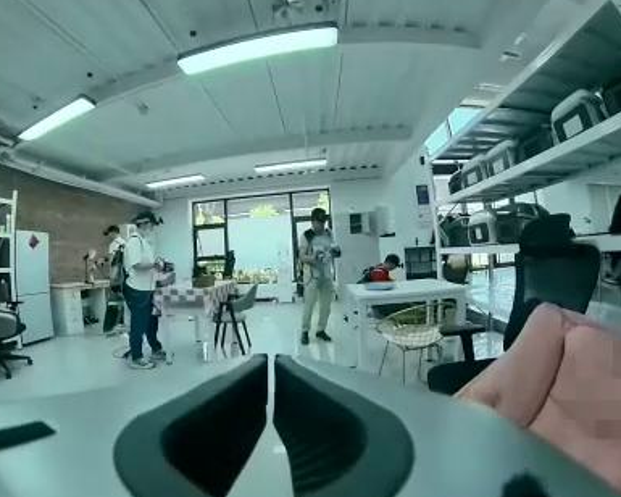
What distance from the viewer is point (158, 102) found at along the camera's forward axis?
2.142 m

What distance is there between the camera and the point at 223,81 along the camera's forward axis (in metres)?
2.082

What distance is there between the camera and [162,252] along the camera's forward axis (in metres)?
4.322

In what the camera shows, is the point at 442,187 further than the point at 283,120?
Yes

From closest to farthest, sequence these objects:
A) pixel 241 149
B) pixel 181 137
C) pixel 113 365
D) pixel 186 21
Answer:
pixel 186 21 → pixel 113 365 → pixel 181 137 → pixel 241 149

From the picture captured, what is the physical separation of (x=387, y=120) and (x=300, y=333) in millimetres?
3273

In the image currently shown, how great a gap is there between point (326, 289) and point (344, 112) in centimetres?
233.0

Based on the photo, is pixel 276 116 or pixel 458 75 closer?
pixel 458 75

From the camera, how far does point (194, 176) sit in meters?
3.874

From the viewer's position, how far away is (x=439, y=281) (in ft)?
6.553

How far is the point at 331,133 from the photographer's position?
11.528ft

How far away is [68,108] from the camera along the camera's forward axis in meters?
1.363

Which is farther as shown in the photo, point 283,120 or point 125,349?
point 283,120

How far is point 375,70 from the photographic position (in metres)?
2.180

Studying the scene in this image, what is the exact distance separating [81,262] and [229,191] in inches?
121.24

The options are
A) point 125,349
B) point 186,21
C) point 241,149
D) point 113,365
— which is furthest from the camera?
point 241,149

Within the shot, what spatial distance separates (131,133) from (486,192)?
13.273 ft

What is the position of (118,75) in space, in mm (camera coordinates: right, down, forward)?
(-1790, -1680, 1569)

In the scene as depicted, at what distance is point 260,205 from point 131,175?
8.166 feet

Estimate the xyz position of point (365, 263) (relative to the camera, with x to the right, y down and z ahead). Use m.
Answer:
(1.120, 0.314, 4.978)

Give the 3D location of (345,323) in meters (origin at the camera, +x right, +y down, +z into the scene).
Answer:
(0.541, 1.118, 3.594)

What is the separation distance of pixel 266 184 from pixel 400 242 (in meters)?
2.952

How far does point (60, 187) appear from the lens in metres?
2.734
